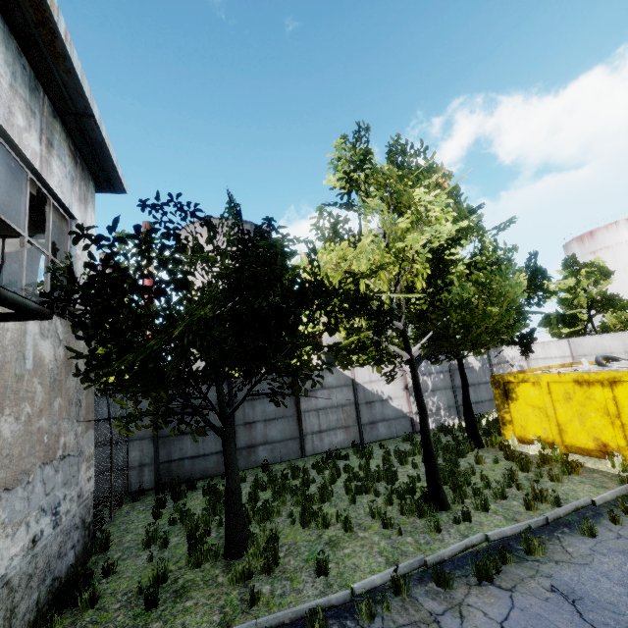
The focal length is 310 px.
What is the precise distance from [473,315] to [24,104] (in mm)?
10584

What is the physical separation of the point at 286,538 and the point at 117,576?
3517 mm

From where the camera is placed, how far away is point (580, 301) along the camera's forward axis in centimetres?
1973

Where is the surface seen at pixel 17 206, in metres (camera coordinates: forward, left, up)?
(8.27, 7.82, 2.83)

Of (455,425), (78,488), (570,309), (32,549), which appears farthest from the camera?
(570,309)

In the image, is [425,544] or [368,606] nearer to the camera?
[368,606]

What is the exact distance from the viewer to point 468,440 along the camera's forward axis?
11.8 meters

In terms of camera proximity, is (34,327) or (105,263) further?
(34,327)

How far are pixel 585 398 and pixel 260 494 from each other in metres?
10.7

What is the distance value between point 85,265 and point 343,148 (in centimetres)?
797

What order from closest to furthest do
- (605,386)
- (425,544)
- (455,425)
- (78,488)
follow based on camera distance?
(425,544), (78,488), (605,386), (455,425)

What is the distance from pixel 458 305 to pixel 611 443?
659 centimetres

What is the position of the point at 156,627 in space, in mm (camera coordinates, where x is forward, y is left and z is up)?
(4973, 2494, -4965)

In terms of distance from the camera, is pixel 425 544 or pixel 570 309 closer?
pixel 425 544

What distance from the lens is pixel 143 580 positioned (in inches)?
246

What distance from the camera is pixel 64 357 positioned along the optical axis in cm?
661

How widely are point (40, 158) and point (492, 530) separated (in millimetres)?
11742

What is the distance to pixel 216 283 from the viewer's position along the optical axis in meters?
9.52

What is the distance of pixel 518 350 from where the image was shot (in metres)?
19.0

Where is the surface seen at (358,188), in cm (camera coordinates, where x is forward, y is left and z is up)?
(933, -133, 372)

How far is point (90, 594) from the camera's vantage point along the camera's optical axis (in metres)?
5.64

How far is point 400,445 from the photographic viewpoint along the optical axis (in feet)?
45.3

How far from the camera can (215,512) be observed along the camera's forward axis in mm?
8820
